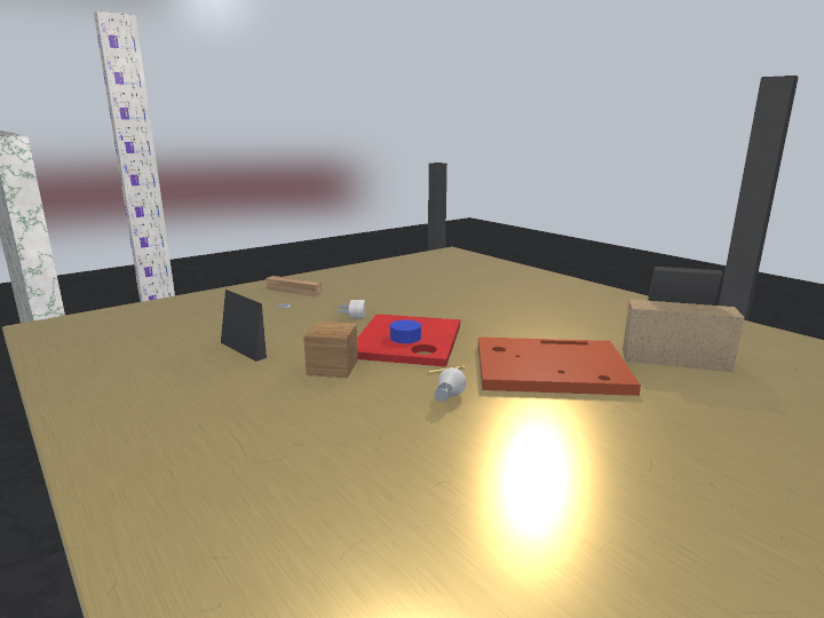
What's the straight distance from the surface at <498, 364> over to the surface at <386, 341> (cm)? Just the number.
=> 16.8
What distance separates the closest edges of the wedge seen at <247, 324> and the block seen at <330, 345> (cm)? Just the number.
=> 7.1
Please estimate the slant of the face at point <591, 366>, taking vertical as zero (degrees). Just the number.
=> 90
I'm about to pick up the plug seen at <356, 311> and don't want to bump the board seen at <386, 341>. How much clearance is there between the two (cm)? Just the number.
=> 2.0
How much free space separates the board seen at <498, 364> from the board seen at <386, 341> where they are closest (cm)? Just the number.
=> 3.4
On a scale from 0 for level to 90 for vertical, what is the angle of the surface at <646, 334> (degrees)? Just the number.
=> 90
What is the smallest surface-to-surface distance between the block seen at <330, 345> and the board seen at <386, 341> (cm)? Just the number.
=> 0.5
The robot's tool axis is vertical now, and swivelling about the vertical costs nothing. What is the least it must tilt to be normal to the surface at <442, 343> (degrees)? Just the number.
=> 1
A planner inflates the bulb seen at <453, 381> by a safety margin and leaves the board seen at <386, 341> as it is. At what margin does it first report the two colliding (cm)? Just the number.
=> 6.2
